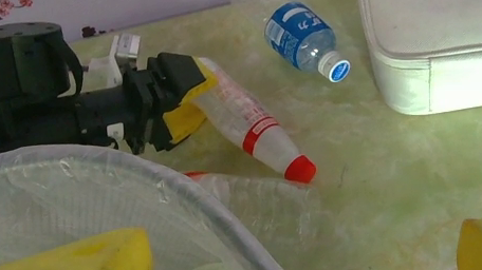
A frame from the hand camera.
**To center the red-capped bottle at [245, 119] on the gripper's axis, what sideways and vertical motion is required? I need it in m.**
The alignment correction needed for the red-capped bottle at [245, 119] in the gripper's own frame is 0.055 meters left and 0.147 meters down.

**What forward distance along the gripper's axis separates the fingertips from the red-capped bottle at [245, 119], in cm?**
I'd say 31.3 centimeters.

